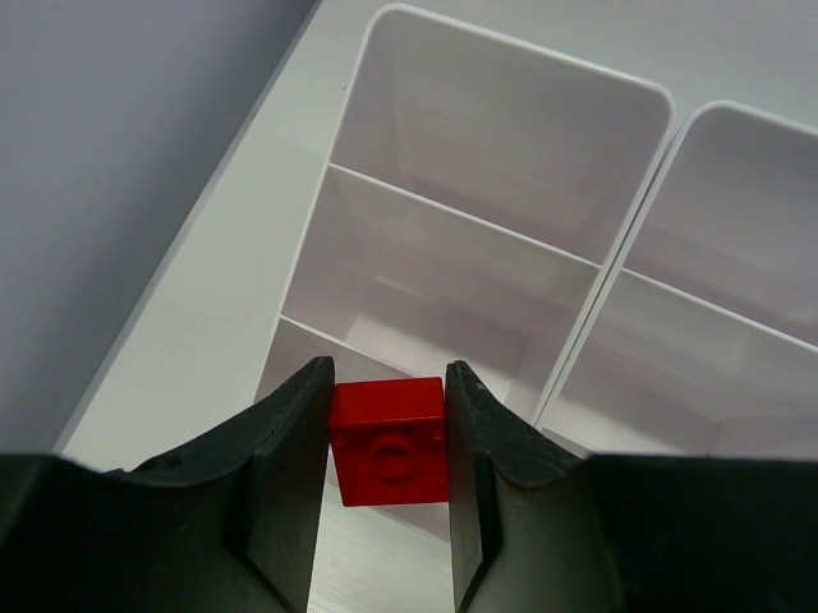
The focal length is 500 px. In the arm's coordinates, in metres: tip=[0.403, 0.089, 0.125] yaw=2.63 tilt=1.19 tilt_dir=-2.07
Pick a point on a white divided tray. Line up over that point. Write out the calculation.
White divided tray: at (511, 51)
Going straight down, the gripper lands at: (403, 412)
Gap right in the image ≈ 0.038 m
Gap up in the image ≈ 0.090 m
Image right, in the arm's axes = (cos(yaw), sin(yaw)) = (cos(2.63), sin(2.63)) = (-0.872, 0.490)
Image up, in the arm's axes = (-sin(yaw), cos(yaw)) = (-0.490, -0.872)
Move = gap right × image right + gap up × image up = 0.038 × (-0.872, 0.490) + 0.090 × (-0.490, -0.872) = (-0.077, -0.060) m
New position = tip + move = (0.403, 0.089) + (-0.077, -0.060) = (0.326, 0.029) m
Length of the move = √((-0.077)² + (-0.060)²) = 0.098 m
Lined up already (within 0.02 m)? 0.098 ≥ 0.02, so no
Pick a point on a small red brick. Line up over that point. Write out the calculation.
Small red brick: at (390, 441)
Going straight down, the gripper lands at: (403, 412)
Gap right in the image ≈ 0.003 m
Gap up in the image ≈ -0.021 m
Image right, in the arm's axes = (cos(yaw), sin(yaw)) = (cos(2.63), sin(2.63)) = (-0.872, 0.490)
Image up, in the arm's axes = (-sin(yaw), cos(yaw)) = (-0.490, -0.872)
Move = gap right × image right + gap up × image up = 0.003 × (-0.872, 0.490) + (-0.021) × (-0.490, -0.872) = (0.008, 0.020) m
New position = tip + move = (0.403, 0.089) + (0.008, 0.020) = (0.411, 0.109) m
Length of the move = √(0.008² + 0.020²) = 0.022 m
Lined up already (within 0.02 m)? 0.022 ≥ 0.02, so no
